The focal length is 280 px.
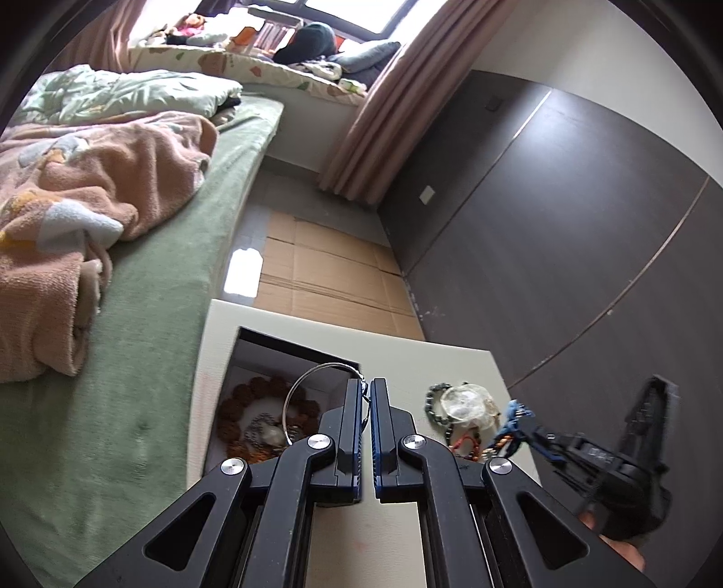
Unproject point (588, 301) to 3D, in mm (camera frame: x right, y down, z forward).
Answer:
(601, 6, 561)

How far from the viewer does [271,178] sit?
1470 mm

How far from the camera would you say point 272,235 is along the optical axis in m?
1.128

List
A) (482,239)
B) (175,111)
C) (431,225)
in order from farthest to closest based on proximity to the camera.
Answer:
1. (431,225)
2. (482,239)
3. (175,111)

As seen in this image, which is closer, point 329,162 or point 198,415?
point 198,415

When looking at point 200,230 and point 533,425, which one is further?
point 200,230

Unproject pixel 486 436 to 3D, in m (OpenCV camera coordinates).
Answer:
(0.168, 0.187, 0.309)

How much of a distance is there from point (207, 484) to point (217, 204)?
42.8 cm

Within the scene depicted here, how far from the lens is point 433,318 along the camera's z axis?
1114mm

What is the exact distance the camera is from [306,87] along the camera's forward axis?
1.194 metres

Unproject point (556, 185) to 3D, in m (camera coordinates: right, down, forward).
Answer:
(0.632, -0.367, 0.697)

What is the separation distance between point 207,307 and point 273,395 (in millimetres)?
125

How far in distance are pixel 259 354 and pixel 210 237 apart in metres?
0.209

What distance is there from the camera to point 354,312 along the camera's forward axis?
3.418 feet

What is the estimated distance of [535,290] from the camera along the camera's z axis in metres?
0.725

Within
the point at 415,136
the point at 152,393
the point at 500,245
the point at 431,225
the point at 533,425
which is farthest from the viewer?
the point at 415,136

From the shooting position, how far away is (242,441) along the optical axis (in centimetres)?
17.2

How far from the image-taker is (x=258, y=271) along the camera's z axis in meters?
0.948

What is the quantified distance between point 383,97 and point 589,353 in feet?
4.660

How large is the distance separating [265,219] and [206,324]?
3.434 ft

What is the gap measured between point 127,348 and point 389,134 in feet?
4.990

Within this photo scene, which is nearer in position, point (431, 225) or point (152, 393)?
point (152, 393)

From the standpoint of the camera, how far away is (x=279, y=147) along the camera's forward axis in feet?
4.695
